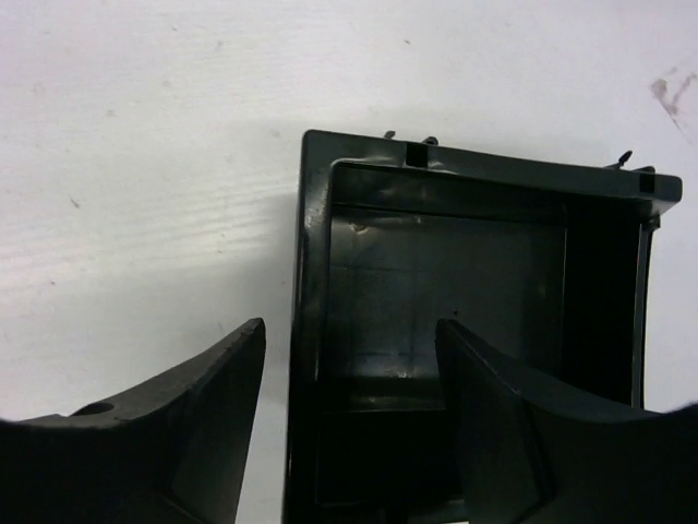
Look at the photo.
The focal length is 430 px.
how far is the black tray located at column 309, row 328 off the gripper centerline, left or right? Probably 1.1 cm left.
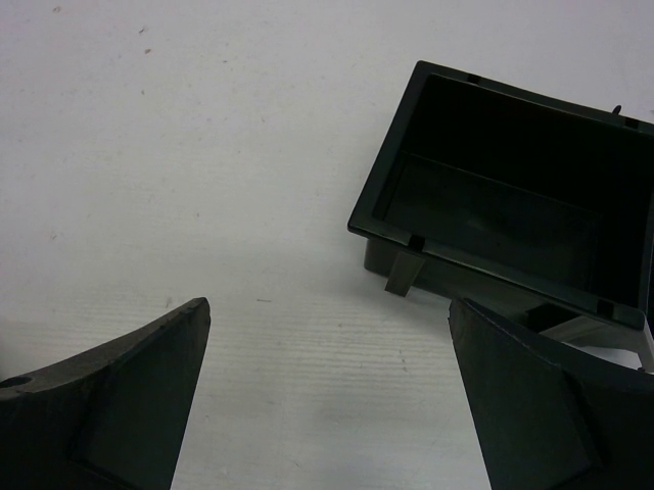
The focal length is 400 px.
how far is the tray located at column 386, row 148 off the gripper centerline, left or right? Probably 2.8 cm right.
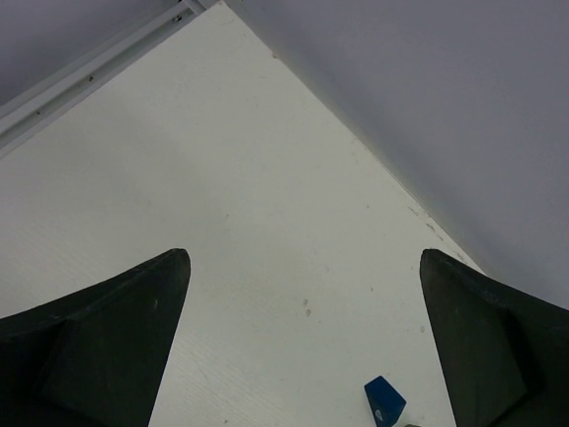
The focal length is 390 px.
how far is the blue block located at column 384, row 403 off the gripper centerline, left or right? Probably 7.7 cm right.
